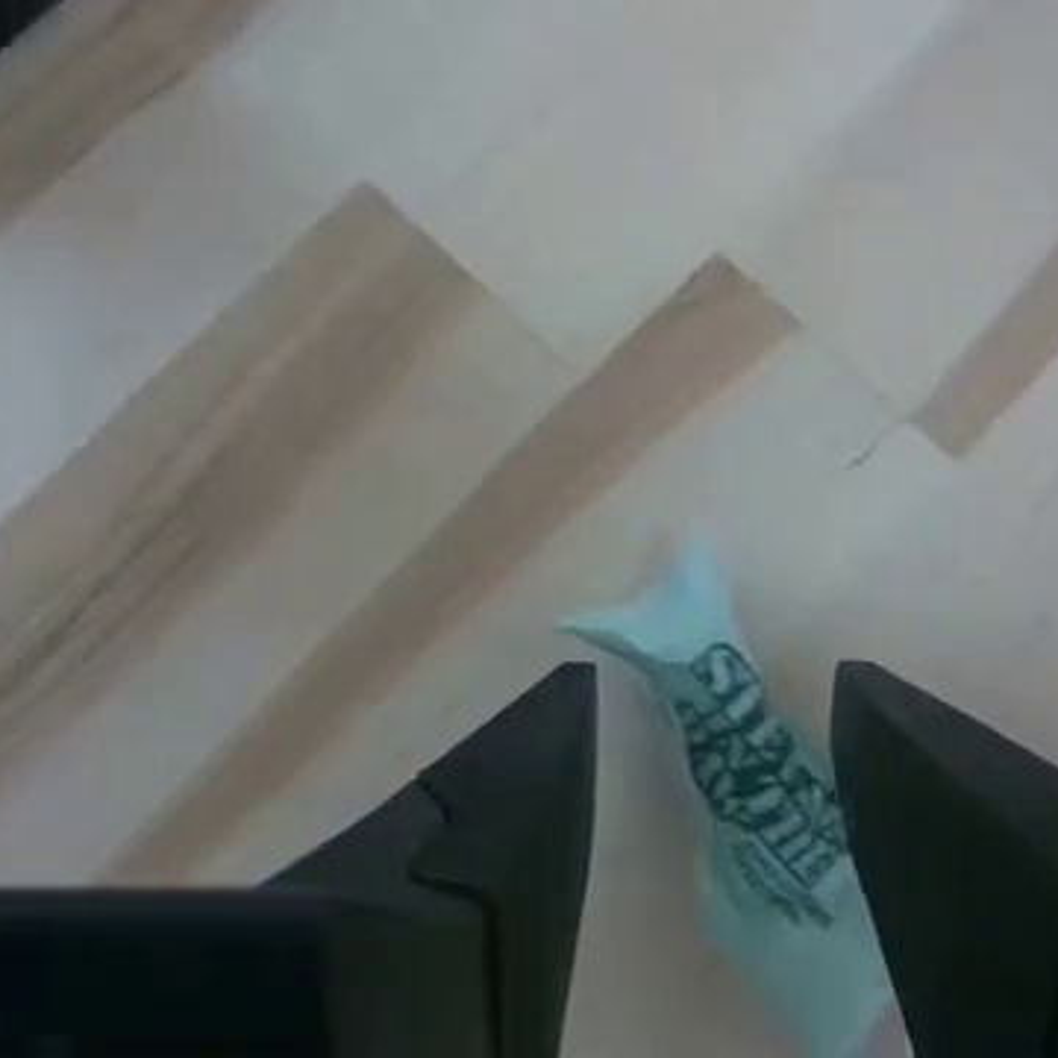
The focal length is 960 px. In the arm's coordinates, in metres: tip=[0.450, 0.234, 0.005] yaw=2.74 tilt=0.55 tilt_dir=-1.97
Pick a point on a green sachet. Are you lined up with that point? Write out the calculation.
Green sachet: pixel (747, 768)
Going straight down, the gripper lands at: (712, 697)
Error right in the image: about 0.004 m
Error up in the image: about -0.008 m
Image right, in the arm's axes = (cos(yaw), sin(yaw)) = (cos(2.74), sin(2.74)) = (-0.920, 0.391)
Image up, in the arm's axes = (-sin(yaw), cos(yaw)) = (-0.391, -0.920)
Move = error right * image right + error up * image up = 0.004 * (-0.920, 0.391) + (-0.008) * (-0.391, -0.920) = (-0.001, 0.009) m
New position = tip + move = (0.450, 0.234) + (-0.001, 0.009) = (0.449, 0.243) m
Distance to move = sqrt((-0.001)^2 + 0.009^2) = 0.009 m
Lined up (within 0.02 m)? 0.009 < 0.02, so yes
